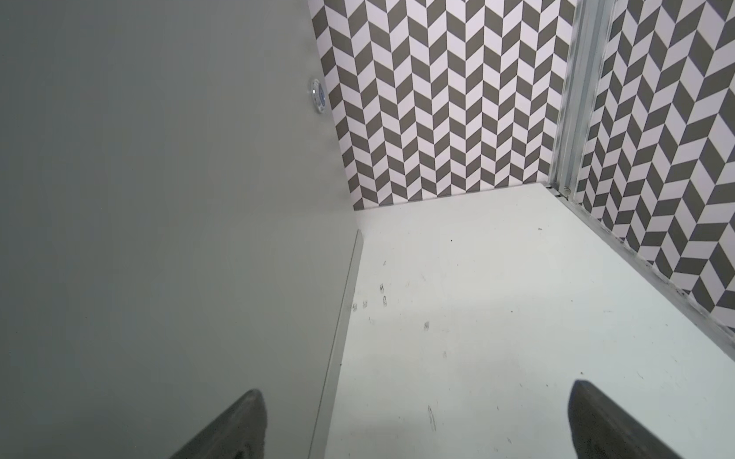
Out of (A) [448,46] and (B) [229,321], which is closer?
(B) [229,321]

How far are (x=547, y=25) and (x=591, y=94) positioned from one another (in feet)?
0.344

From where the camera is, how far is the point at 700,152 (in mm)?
244

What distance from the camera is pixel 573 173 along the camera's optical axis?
0.428 m

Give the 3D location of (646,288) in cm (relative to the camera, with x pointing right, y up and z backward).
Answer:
(27.3, -5.3, -25.4)

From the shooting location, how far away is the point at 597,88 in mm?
367

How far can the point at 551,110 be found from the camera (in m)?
0.416

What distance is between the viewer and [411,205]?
455 mm

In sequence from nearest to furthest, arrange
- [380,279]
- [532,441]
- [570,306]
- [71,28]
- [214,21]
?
1. [71,28]
2. [214,21]
3. [532,441]
4. [570,306]
5. [380,279]

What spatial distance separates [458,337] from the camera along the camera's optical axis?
252mm

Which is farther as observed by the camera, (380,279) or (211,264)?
(380,279)

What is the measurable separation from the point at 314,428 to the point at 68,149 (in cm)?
18.2

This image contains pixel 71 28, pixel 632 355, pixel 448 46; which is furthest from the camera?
pixel 448 46

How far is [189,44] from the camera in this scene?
0.409 ft

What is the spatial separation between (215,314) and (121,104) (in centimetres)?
7.1

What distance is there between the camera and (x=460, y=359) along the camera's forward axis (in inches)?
9.20

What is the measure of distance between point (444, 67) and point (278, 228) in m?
0.347

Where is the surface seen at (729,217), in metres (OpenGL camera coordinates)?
(0.326, 0.012, -0.225)

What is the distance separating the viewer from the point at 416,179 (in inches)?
19.07

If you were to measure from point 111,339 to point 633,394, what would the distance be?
11.13 inches

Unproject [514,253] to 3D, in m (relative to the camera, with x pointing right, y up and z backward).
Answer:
(0.178, -0.027, -0.334)

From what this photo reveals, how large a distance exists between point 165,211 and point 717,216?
1.351ft

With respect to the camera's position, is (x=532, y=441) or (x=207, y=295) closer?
(x=207, y=295)
